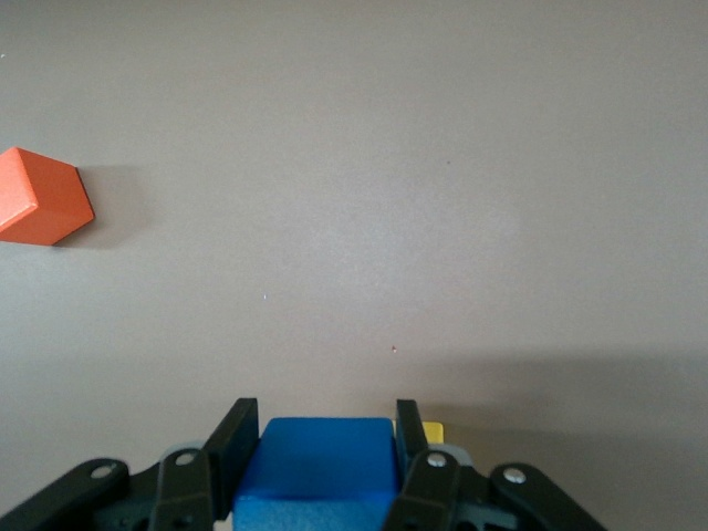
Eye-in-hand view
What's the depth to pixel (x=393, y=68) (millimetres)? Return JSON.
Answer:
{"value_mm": 286}
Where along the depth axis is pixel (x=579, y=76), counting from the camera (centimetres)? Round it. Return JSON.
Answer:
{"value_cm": 26}
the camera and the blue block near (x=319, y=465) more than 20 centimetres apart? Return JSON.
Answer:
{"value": false}
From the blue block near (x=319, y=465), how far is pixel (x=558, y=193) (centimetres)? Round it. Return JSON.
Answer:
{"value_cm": 21}
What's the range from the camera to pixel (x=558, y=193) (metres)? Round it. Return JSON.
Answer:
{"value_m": 0.26}
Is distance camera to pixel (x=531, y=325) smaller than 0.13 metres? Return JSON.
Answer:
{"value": false}
